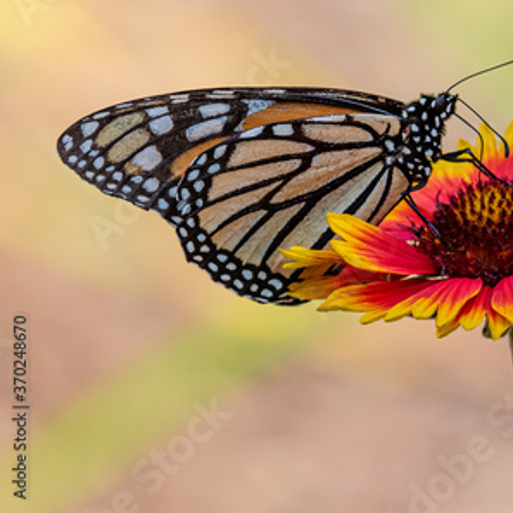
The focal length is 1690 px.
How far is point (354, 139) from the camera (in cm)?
25.5
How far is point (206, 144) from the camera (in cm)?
25.6
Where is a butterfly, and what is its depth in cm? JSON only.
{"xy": [261, 170], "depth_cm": 25.6}
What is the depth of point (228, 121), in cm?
25.7
